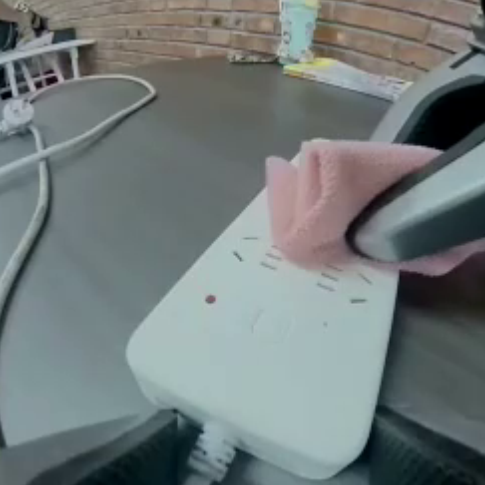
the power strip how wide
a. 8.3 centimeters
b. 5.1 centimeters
a
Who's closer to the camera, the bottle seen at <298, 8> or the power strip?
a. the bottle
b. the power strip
b
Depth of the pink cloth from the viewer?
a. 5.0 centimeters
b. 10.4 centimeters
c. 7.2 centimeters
b
